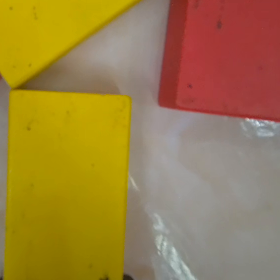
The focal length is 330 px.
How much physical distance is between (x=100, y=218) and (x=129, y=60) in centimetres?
4.2

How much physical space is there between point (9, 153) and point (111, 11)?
0.041 meters

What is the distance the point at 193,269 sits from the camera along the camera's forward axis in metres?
0.110

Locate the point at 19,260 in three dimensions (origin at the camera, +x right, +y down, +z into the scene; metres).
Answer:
(-0.030, 0.028, 0.081)

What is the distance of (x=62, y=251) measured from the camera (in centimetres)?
8.4

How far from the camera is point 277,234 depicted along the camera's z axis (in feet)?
0.378

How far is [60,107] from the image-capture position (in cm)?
8.0

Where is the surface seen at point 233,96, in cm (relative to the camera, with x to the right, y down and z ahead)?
(2.2, -1.0, 8.9)

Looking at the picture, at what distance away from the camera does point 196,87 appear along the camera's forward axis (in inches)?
3.42

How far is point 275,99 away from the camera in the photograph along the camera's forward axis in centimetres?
9.2

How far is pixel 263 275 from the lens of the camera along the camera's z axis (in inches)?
4.56

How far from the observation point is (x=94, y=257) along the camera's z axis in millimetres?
85

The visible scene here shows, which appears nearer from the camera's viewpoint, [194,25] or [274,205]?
[194,25]

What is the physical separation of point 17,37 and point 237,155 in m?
0.071

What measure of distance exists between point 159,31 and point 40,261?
6.7 cm

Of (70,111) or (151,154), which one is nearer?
(70,111)
